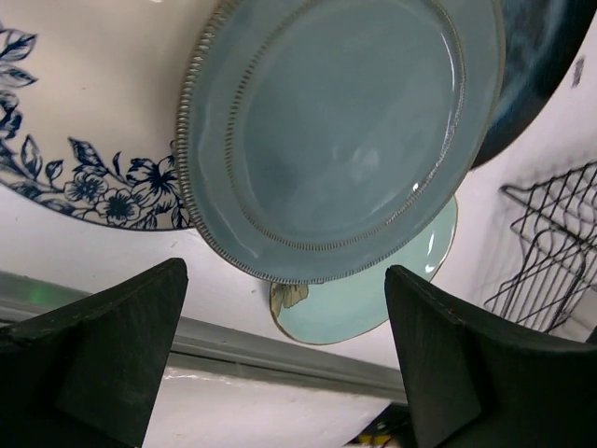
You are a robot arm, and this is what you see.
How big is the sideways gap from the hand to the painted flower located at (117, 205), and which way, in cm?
Around 9.9 cm left.

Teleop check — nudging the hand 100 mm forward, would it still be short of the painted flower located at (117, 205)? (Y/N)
N

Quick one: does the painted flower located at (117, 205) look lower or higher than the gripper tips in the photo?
In the photo, the painted flower located at (117, 205) appears higher than the gripper tips.

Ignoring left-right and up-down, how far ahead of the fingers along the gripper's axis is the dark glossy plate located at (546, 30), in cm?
About 21.9 cm along the axis.

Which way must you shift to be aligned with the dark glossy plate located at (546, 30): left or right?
For the dark glossy plate located at (546, 30), it's right.

